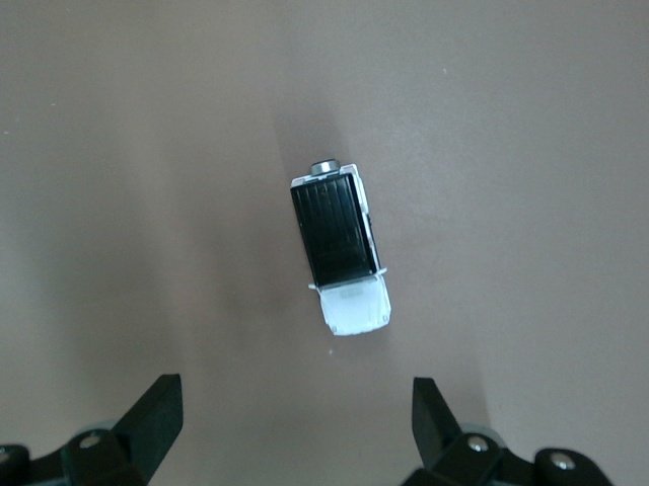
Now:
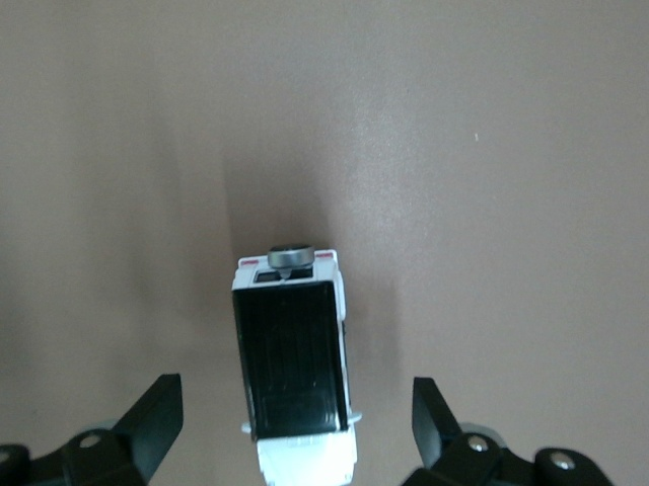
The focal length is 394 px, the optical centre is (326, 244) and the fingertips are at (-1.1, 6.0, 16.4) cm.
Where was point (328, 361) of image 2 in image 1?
[357, 226]
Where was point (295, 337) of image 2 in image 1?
[333, 212]
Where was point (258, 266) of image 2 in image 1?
[304, 178]
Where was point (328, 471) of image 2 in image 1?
[369, 313]
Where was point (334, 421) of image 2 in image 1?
[366, 267]
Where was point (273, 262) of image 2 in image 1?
[313, 173]
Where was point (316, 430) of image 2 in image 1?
[356, 275]
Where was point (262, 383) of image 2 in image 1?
[316, 245]
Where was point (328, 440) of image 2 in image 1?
[365, 287]
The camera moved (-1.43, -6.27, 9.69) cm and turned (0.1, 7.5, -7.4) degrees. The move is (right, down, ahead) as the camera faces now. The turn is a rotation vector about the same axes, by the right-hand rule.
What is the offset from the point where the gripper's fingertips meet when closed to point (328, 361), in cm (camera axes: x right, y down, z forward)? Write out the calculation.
Match in image 1: (357, 226)
Lens distortion: small
Without the rotation = (357, 226) rotated by (-0.1, -7.5, 7.4) degrees = (307, 228)
Disparity in y = 228 - 361 = -133 px
Pixels from centre = 228 - 244 = -16 px
Depth = (focal length * move down - pixels from centre * move ahead) / disparity = (394 * (-6.27) - (-16) * 9.69) / (-133) = (-2470.38 - (-155.04)) / (-133) = -2315.34 / (-133) = 17.4 cm
Right of the camera = (x - centre x) * depth / focal length = (328 - 326) * 17.4 / 394 = 0.1 cm
Down from the camera = (y - centre y) * depth / focal length = (361 - 244) * 17.4 / 394 = 5.2 cm
From the fingertips = (right, down, depth) - fingertips = (0.1, 5.2, 17.4) - (-1.1, 6.0, 16.4) = (1.2, -0.8, 1.0) cm
Between the fingers? maybe
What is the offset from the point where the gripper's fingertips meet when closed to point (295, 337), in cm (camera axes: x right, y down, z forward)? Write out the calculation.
Match in image 1: (333, 212)
Lens distortion: small
Without the rotation = (333, 212) rotated by (-0.1, -7.5, 7.4) degrees = (285, 210)
Disparity in y = 210 - 337 = -127 px
Pixels from centre = 210 - 244 = -34 px
Depth = (focal length * move down - pixels from centre * move ahead) / disparity = (394 * (-6.27) - (-34) * 9.69) / (-127) = (-2470.38 - (-329.46)) / (-127) = -2140.92 / (-127) = 16.9 cm
Right of the camera = (x - centre x) * depth / focal length = (295 - 326) * 16.9 / 394 = -1.3 cm
Down from the camera = (y - centre y) * depth / focal length = (337 - 244) * 16.9 / 394 = 4.0 cm
From the fingertips = (right, down, depth) - fingertips = (-1.3, 4.0, 16.9) - (-1.1, 6.0, 16.4) = (-0.2, -2.0, 0.5) cm
Between the fingers? no
